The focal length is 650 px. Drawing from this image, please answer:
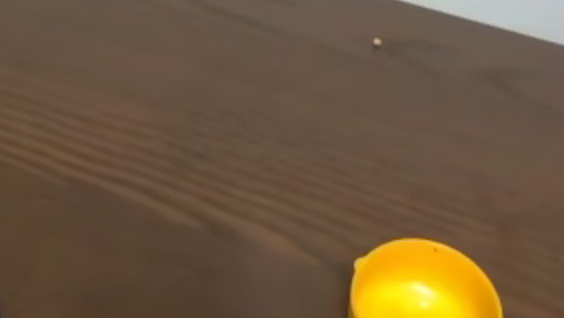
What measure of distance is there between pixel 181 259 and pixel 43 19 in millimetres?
242

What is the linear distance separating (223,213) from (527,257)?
16.4cm

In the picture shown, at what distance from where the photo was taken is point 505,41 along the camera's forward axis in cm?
56.3

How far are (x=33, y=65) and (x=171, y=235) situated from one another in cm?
16.9

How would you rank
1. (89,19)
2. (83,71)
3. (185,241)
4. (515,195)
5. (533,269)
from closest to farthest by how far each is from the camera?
(185,241) → (533,269) → (515,195) → (83,71) → (89,19)

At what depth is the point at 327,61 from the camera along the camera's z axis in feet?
1.582

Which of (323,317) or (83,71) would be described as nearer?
(323,317)

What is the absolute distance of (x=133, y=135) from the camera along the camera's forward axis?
37.9 cm

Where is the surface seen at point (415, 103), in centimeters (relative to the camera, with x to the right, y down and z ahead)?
(9.4, -4.0, 45.6)

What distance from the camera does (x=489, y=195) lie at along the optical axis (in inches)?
15.29

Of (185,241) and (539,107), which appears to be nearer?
(185,241)

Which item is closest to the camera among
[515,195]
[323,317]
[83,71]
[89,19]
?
[323,317]

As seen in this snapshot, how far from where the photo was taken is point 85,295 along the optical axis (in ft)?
0.954

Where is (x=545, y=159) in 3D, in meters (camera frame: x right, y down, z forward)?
(0.175, 0.000, 0.429)

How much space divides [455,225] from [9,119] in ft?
0.844

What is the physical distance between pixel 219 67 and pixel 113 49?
0.241 feet

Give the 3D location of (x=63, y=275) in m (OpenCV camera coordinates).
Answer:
(-0.096, 0.050, 0.297)

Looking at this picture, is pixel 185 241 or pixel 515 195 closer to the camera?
pixel 185 241

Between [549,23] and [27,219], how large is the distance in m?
0.474

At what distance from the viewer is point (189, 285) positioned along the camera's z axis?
0.998ft

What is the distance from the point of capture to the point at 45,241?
30.9cm

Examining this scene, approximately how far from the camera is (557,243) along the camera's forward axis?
0.365 meters

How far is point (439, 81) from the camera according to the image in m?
0.488
